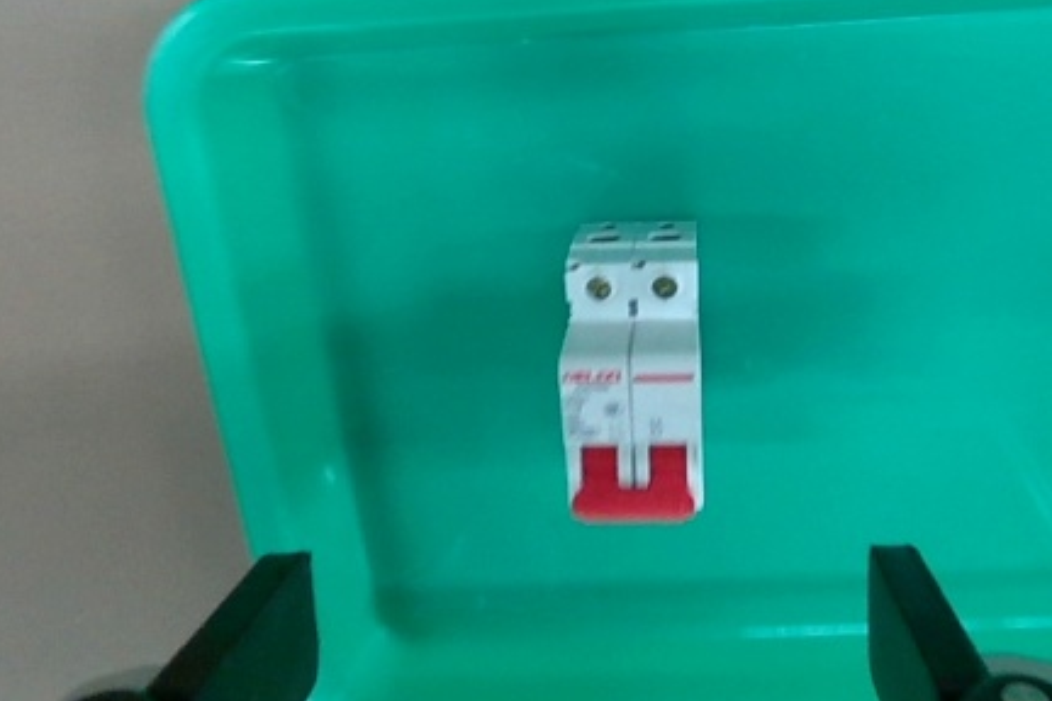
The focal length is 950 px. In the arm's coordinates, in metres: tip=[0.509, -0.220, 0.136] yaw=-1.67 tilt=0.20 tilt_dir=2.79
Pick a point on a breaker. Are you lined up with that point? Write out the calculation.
Breaker: pixel (634, 329)
Where the gripper would land: (621, 374)
Offset right in the picture ≈ 0.002 m
Offset up in the picture ≈ 0.005 m
Picture right, in the arm's axes = (cos(yaw), sin(yaw)) = (cos(-1.67), sin(-1.67)) = (-0.099, -0.995)
Picture up, in the arm's axes = (-sin(yaw), cos(yaw)) = (0.995, -0.099)
Move = offset right · picture right + offset up · picture up = 0.002 · (-0.099, -0.995) + 0.005 · (0.995, -0.099) = (0.005, -0.002) m
New position = tip + move = (0.509, -0.220) + (0.005, -0.002) = (0.514, -0.222) m
Length of the move = √(0.005² + (-0.002)²) = 0.005 m
Lined up (within 0.02 m)? 0.005 < 0.02, so yes
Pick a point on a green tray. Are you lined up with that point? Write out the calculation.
Green tray: pixel (1023, 183)
Where the gripper would land: (621, 374)
Offset right in the picture ≈ 0.115 m
Offset up in the picture ≈ 0.033 m
Picture right, in the arm's axes = (cos(yaw), sin(yaw)) = (cos(-1.67), sin(-1.67)) = (-0.099, -0.995)
Picture up, in the arm's axes = (-sin(yaw), cos(yaw)) = (0.995, -0.099)
Move = offset right · picture right + offset up · picture up = 0.115 · (-0.099, -0.995) + 0.033 · (0.995, -0.099) = (0.021, -0.118) m
New position = tip + move = (0.509, -0.220) + (0.021, -0.118) = (0.530, -0.338) m
Length of the move = √(0.021² + (-0.118)²) = 0.120 m
Lined up (within 0.02 m)? 0.120 ≥ 0.02, so no
